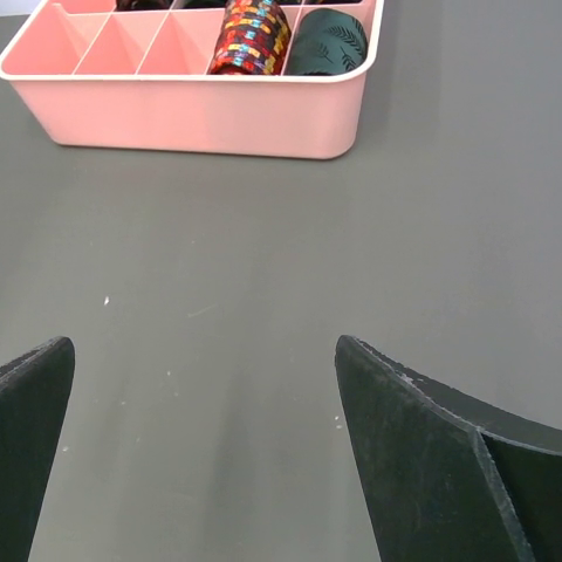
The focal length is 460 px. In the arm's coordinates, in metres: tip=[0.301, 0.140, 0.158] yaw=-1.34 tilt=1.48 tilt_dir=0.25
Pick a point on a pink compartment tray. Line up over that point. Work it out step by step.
Pink compartment tray: pixel (104, 76)
Spot straight below the gripper: (253, 458)
Offset right in the picture ≈ -0.090 m
Offset up in the picture ≈ 0.259 m
Picture right, in the arm's axes = (cos(yaw), sin(yaw)) = (cos(-1.34), sin(-1.34)) = (0.229, -0.973)
Picture up, in the arm's axes = (-sin(yaw), cos(yaw)) = (0.973, 0.229)
Move = offset right * picture right + offset up * picture up = -0.090 * (0.229, -0.973) + 0.259 * (0.973, 0.229) = (0.231, 0.147) m
New position = tip + move = (0.301, 0.140) + (0.231, 0.147) = (0.532, 0.287) m
Length of the move = sqrt(0.231^2 + 0.147^2) = 0.274 m
Lined up before the move (within 0.02 m)? 0.274 >= 0.02, so no
